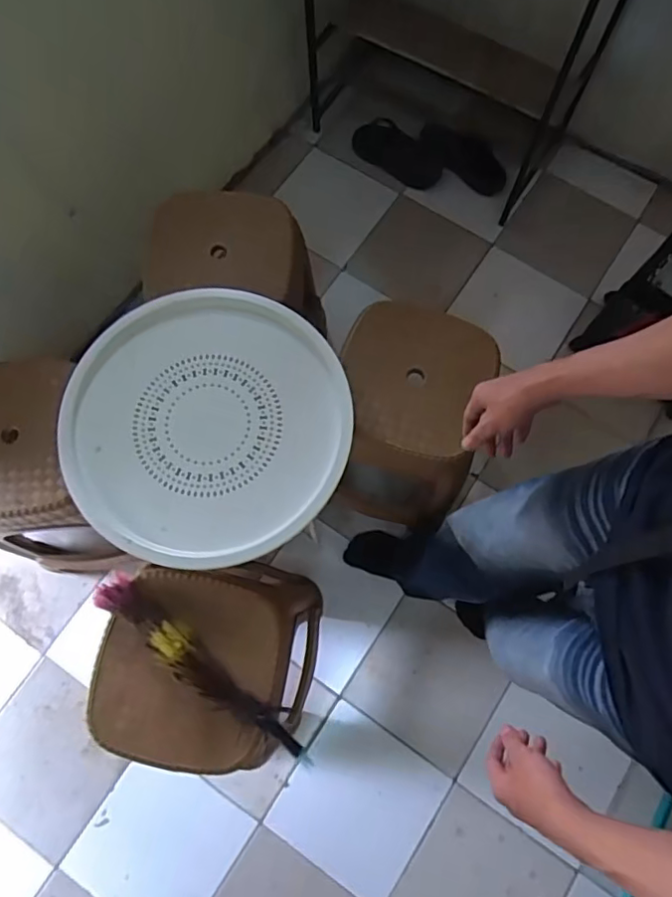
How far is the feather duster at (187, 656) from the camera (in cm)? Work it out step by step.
Edge pixels: (101, 583), (307, 759)
Physical span ≈ 38.5 cm
Apparent span = √((307 − 101)² + (759 − 583)²) = 271 px
Focal length ≈ 570 px
Depth = focal length × physical span / apparent span = 570 × 38.5 / 271 = 81.0 cm
